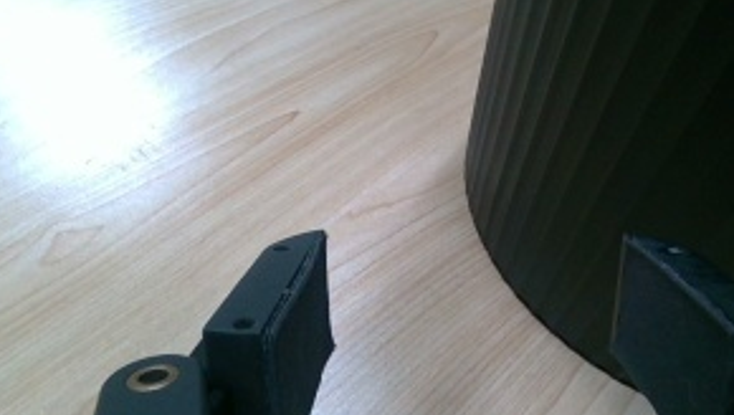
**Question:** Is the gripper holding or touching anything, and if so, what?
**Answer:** Nothing is held between its fingers.

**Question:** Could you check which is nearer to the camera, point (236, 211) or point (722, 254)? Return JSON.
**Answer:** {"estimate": "point (722, 254)"}

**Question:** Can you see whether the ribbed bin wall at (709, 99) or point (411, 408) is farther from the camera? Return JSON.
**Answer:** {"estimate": "point (411, 408)"}

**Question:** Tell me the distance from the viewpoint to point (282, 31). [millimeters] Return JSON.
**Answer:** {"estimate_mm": 287}

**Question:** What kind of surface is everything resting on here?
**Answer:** It is a light-coloured surface with a wood-grain pattern.

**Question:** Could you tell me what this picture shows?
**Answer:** Two dark gripper fingers reach into view over a pale wood-grain surface, with a large dark, ribbed, rounded object standing at the right and a bright glare at the upper left.

